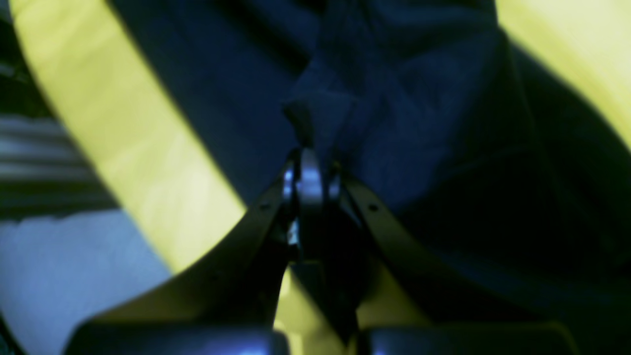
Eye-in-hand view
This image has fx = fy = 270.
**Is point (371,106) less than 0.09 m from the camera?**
nope

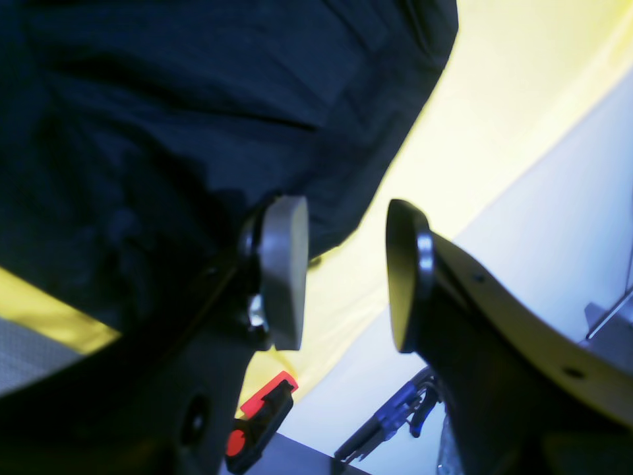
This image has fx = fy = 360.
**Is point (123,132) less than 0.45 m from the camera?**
yep

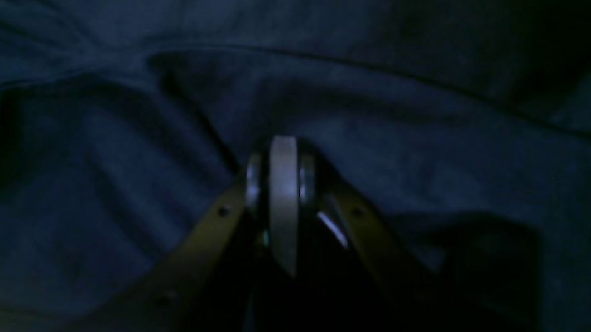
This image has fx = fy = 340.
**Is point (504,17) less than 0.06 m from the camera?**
nope

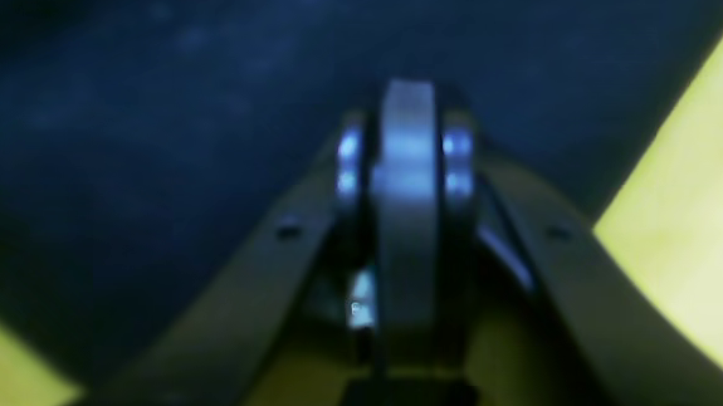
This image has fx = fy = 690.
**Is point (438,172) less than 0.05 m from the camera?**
nope

